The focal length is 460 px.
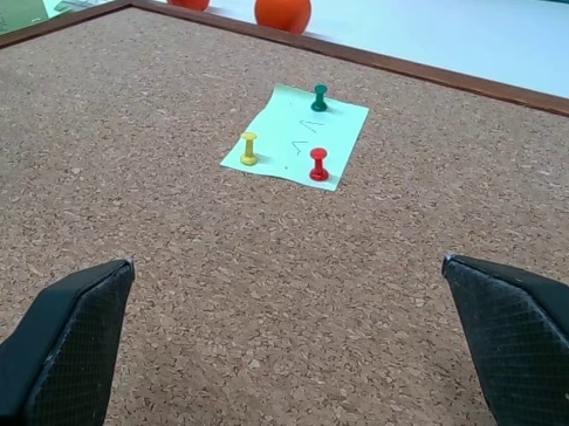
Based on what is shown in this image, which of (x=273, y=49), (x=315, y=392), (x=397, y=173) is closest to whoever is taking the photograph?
(x=315, y=392)

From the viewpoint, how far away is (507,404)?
0.269 ft

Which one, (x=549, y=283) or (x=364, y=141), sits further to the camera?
(x=364, y=141)

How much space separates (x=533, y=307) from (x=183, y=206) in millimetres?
126

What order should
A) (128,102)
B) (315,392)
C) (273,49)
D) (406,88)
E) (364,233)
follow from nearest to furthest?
(315,392), (364,233), (128,102), (406,88), (273,49)

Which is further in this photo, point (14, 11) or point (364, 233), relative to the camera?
point (14, 11)

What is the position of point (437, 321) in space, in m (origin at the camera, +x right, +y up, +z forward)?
(0.044, -0.032, 0.137)

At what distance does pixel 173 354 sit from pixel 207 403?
0.058 feet

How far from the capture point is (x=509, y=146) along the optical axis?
0.221 metres

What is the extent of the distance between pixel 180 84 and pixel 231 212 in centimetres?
12.0

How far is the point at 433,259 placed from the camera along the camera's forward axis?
15.8cm

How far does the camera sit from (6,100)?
23.5 centimetres

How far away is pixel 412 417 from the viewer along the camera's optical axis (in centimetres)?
11.3

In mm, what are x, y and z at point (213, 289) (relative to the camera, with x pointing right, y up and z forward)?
(-22, -24, 141)

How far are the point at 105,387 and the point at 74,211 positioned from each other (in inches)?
4.14

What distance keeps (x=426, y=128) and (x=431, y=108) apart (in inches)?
0.92

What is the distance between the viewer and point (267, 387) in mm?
116

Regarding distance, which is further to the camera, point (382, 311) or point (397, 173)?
point (397, 173)

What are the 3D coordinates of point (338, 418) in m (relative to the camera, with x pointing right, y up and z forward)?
(0.013, -0.050, 0.111)

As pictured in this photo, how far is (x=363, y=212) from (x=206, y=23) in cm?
23.3

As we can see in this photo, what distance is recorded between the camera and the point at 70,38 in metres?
0.313

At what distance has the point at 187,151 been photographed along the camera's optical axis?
0.204 meters

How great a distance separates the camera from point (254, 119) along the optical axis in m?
0.229
